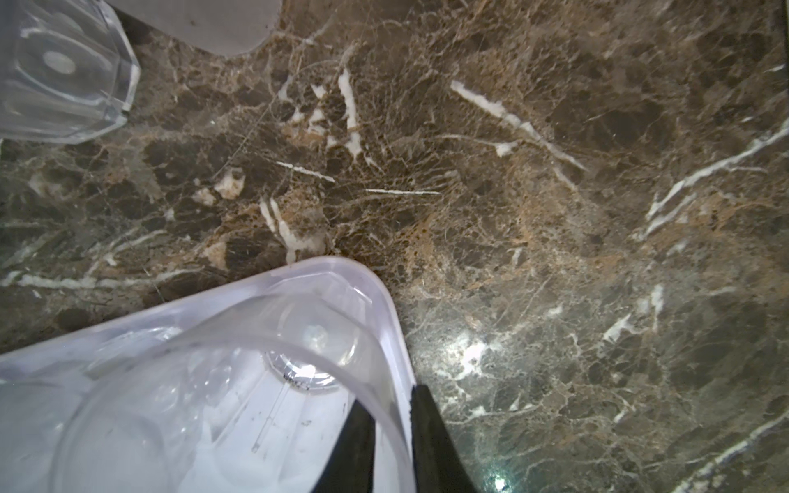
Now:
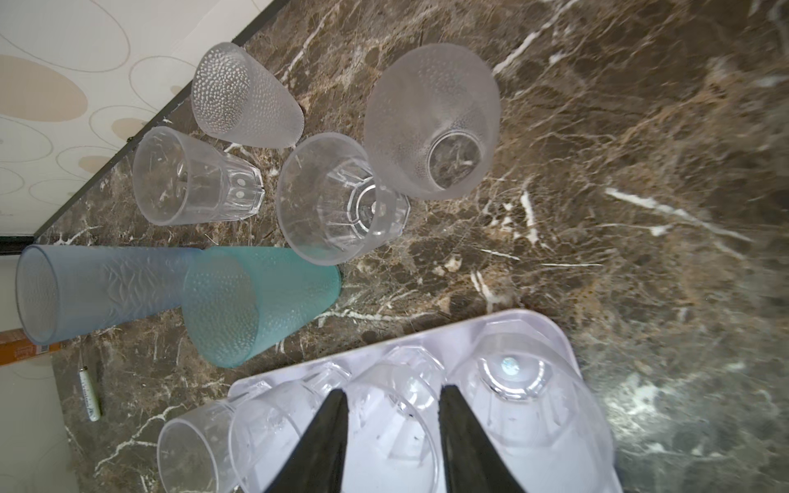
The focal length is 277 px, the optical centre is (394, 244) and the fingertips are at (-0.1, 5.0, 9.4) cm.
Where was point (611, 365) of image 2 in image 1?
[442, 324]
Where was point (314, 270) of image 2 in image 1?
out of view
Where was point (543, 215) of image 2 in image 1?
[370, 112]
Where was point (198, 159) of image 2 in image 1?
out of view
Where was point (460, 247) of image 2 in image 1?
[240, 155]
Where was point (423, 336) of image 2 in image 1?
[176, 310]
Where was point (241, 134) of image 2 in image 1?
out of view
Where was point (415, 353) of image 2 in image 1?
[157, 339]
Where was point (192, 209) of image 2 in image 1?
out of view
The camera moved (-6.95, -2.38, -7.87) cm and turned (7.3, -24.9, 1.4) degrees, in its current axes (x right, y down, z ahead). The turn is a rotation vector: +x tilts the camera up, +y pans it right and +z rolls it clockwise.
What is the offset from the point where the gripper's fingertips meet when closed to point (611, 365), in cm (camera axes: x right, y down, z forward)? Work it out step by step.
In image 1: (442, 324)
Lens distortion: small, but non-square pixels can throw off triangulation
Depth by eye ≈ 20.6 cm
Right of the camera ≈ 16.2 cm
Down from the camera ≈ 8.4 cm
Offset = (right, down, depth) − fingertips = (16.2, 8.4, 20.6) − (-0.1, 5.0, 9.4) = (16.3, 3.4, 11.2) cm
Would closing now pinch that exact spot? no
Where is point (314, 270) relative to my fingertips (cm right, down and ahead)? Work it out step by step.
In image 1: out of view, so can't triangulate
Depth by eye ≈ 24.8 cm
Right of the camera = (x − centre x) × depth ÷ focal length = (314 − 394) × 24.8 ÷ 277 = -7.2 cm
Down from the camera = (y − centre y) × depth ÷ focal length = (270 − 244) × 24.8 ÷ 277 = 2.3 cm
Offset = (right, down, depth) − fingertips = (-7.2, 2.3, 24.8) − (-0.1, 5.0, 9.4) = (-7.1, -2.7, 15.4) cm
Would closing now pinch that exact spot? no
